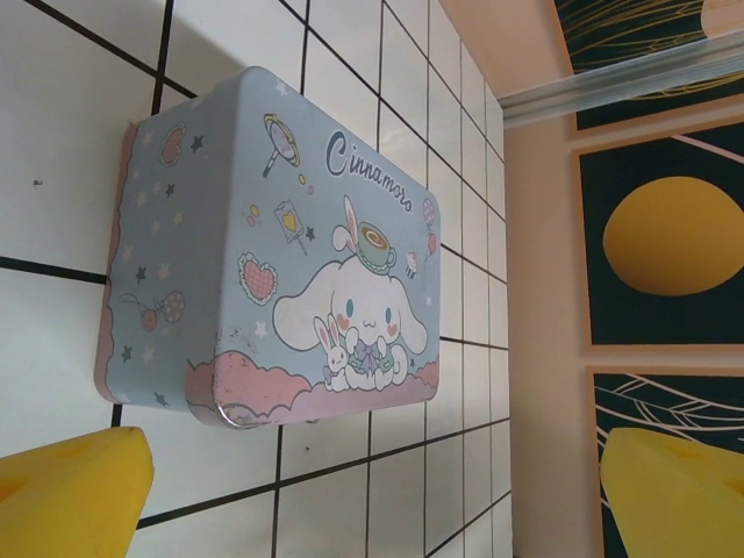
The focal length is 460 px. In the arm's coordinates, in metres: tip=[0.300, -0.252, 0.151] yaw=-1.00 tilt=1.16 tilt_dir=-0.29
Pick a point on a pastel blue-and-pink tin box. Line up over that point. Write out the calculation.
Pastel blue-and-pink tin box: at (279, 244)
Spot straight below the gripper: (35, 412)
Error right in the picture ≈ 0.040 m
Error up in the picture ≈ 0.060 m
Picture right, in the arm's axes = (cos(yaw), sin(yaw)) = (cos(-1.00), sin(-1.00)) = (0.540, -0.841)
Picture up, in the arm's axes = (-sin(yaw), cos(yaw)) = (0.841, 0.540)
Move = error right × picture right + error up × picture up = 0.040 × (0.540, -0.841) + 0.060 × (0.841, 0.540) = (0.072, -0.001) m
New position = tip + move = (0.300, -0.252) + (0.072, -0.001) = (0.372, -0.253) m
Length of the move = √(0.072² + (-0.001)²) = 0.072 m
Already lined up (within 0.02 m)? 0.072 ≥ 0.02, so no
